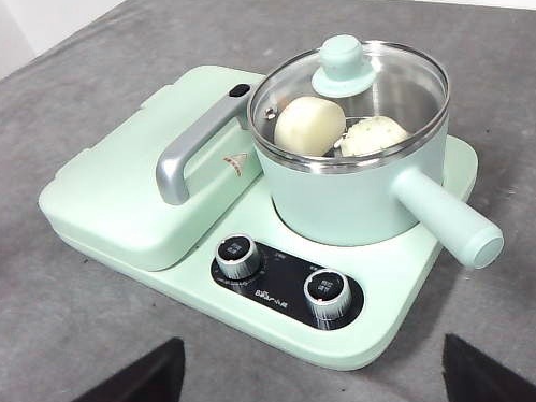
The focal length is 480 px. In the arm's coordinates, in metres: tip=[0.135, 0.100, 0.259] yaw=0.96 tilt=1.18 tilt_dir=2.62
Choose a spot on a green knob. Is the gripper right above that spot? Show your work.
Green knob: at (342, 66)
Going straight down, the gripper lands: below the image
Gap right in the image: about 0.010 m
Gap up in the image: about 0.261 m
Image right, in the arm's axes = (cos(yaw), sin(yaw)) = (cos(0.96), sin(0.96)) = (0.574, 0.819)
Image up, in the arm's axes = (-sin(yaw), cos(yaw)) = (-0.819, 0.574)
Move = gap right * image right + gap up * image up = 0.010 * (0.574, 0.819) + 0.261 * (-0.819, 0.574) = (-0.208, 0.158) m
Target = tip + move = (0.135, 0.100) + (-0.208, 0.158) = (-0.073, 0.258) m
Length of the move = sqrt((-0.208)^2 + 0.158^2) = 0.261 m
Lined up (within 0.02 m)? 0.261 >= 0.02, so no
